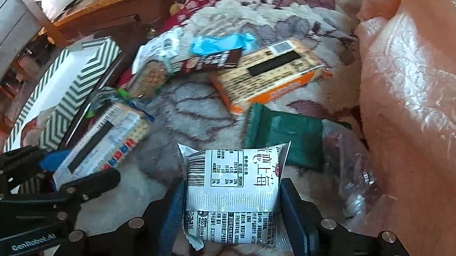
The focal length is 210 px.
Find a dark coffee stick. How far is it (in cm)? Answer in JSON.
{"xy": [213, 62], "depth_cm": 19.6}
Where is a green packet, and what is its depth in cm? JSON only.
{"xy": [286, 131], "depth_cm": 17.9}
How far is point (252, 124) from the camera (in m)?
0.185
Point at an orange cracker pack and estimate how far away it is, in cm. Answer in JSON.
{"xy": [269, 76], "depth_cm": 19.4}
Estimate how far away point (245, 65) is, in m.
0.204
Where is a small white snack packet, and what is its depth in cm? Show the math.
Position in the image: (234, 187)
Edge pixels: (185, 197), (278, 195)
Apparent span = √((278 - 185)² + (197 - 195)²) = 93 px
Real span ≈ 4.8 cm
Distance = focal length × real span / apparent span = 210 × 4.8 / 93 = 10.8 cm
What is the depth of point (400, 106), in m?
0.102
